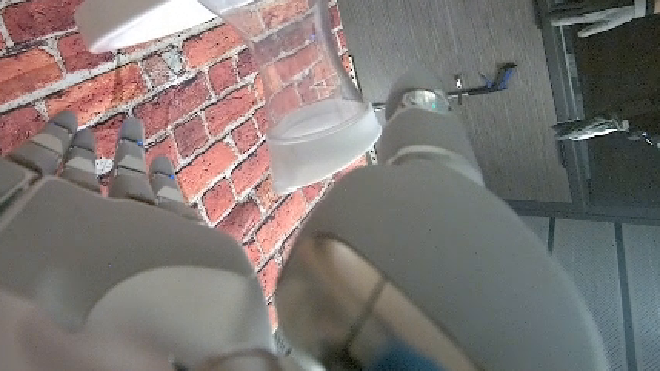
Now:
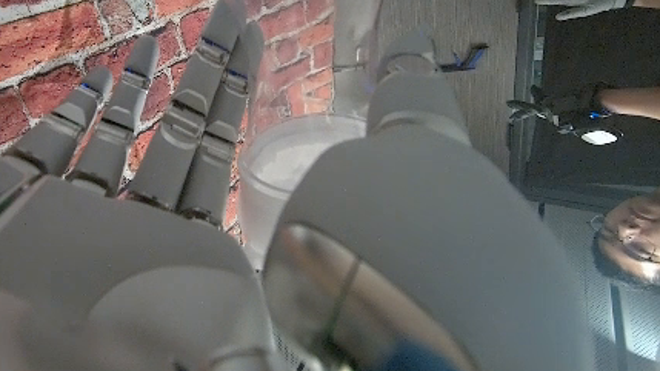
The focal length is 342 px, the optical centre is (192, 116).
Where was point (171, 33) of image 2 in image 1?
[201, 81]
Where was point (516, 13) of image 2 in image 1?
[537, 29]
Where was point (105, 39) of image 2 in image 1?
[148, 90]
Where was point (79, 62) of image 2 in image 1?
[129, 111]
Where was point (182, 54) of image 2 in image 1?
[212, 98]
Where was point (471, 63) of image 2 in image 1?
[502, 84]
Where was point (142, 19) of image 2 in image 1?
[177, 71]
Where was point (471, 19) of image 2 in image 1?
[492, 41]
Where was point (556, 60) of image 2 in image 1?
[592, 75]
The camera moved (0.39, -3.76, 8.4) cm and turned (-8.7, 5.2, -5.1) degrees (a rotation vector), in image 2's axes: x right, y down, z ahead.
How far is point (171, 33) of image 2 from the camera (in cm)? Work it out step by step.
Same point in image 1: (201, 81)
Lens distortion: small
Corrected for the turn = (201, 81) rotated by (8.7, -5.2, 5.1) degrees = (175, 27)
Disparity in y = 27 - 33 = -6 px, too small to triangulate
Depth by eye ~ 60.7 cm
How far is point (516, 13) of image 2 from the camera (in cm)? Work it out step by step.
Same point in image 1: (537, 29)
Lens distortion: small, but non-square pixels can throw off triangulation
Depth by eye ~ 146.5 cm
